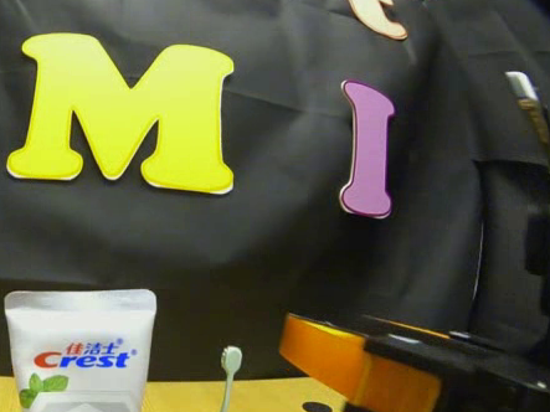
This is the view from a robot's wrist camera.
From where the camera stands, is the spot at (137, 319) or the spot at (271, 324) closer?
spot at (137, 319)
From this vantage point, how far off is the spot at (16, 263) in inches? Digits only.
17.9
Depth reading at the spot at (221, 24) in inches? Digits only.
28.3
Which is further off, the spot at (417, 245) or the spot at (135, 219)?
spot at (417, 245)
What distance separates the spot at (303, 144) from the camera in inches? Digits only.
29.1
